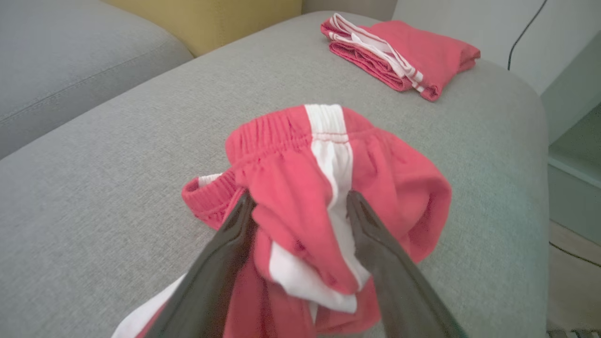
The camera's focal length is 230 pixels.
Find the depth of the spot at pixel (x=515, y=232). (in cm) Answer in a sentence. In this image, the depth of the spot at pixel (x=515, y=232) is roughly 19.5 centimetres.
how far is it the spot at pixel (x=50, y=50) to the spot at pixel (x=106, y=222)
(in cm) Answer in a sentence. A string stretched from the spot at pixel (x=50, y=50) to the spot at pixel (x=106, y=222) would measure 40.9 centimetres.
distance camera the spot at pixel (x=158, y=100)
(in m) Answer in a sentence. From the viewpoint of this photo, the spot at pixel (x=158, y=100) is 0.250 metres away.
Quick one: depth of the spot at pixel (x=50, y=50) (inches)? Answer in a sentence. The spot at pixel (x=50, y=50) sits 13.6 inches from the camera.
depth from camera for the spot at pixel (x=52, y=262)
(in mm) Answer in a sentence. In this image, the depth of the spot at pixel (x=52, y=262) is roughly 140 millimetres.
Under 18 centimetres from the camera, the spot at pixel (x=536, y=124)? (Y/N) N
